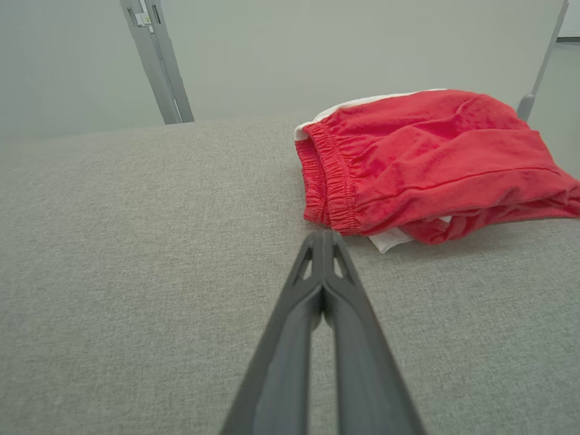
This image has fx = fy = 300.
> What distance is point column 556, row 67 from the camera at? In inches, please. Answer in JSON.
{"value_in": 79}
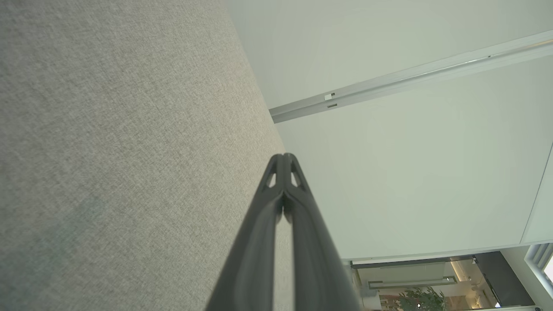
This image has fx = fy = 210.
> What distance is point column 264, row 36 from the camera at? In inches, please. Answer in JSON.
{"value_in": 26}
